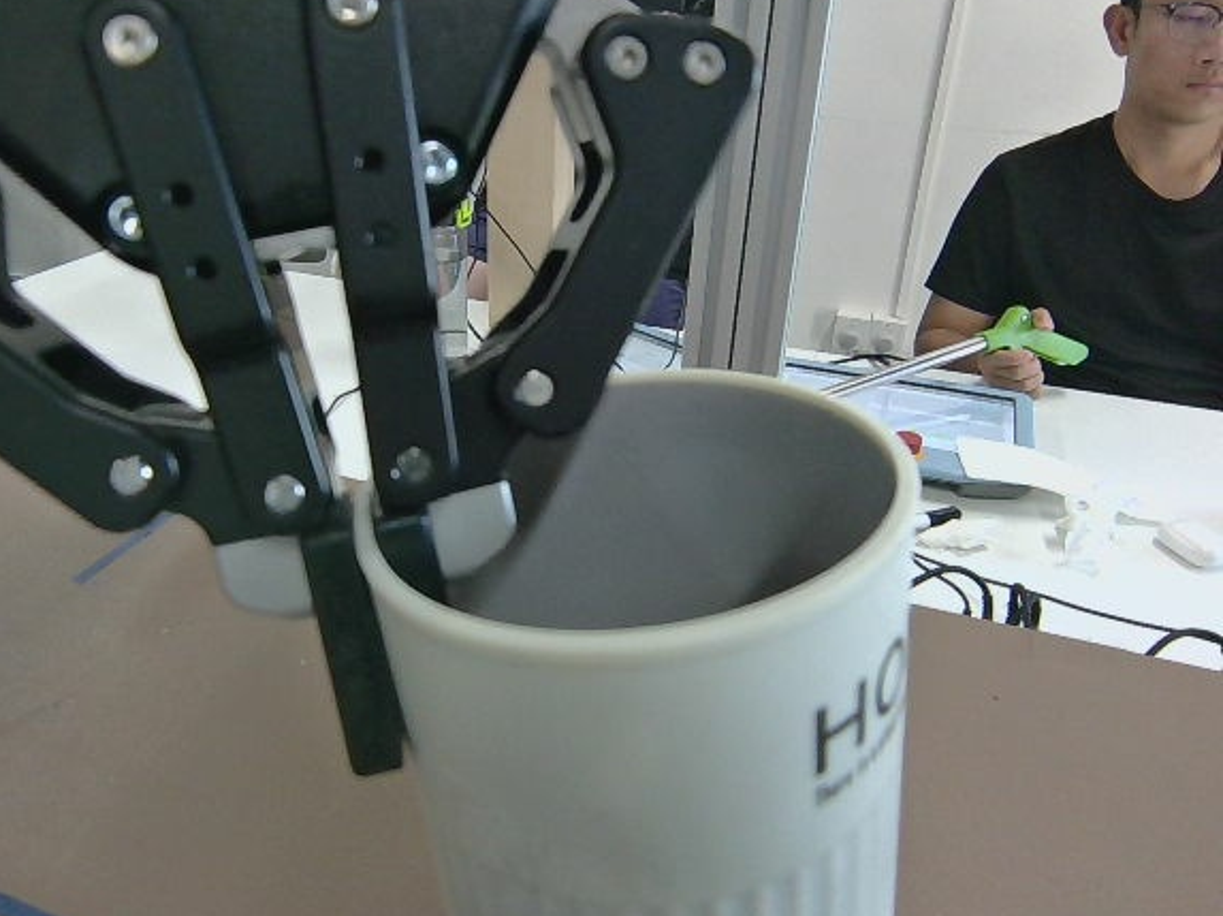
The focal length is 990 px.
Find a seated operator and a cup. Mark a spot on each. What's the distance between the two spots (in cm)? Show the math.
Seated operator: pixel (1119, 223), depth ≈ 131.8 cm
Cup: pixel (669, 735), depth ≈ 12.1 cm
Difference in the image plane ≈ 80.9 cm
Depth difference = 131.8 - 12.1 = 119.7 cm
Total distance = sqrt(difference in the image plane^2 + depth difference^2) = sqrt(80.9^2 + 119.7^2) = 144.5 cm
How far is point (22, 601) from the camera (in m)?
0.650
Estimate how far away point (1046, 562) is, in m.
0.890
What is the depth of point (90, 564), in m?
0.688
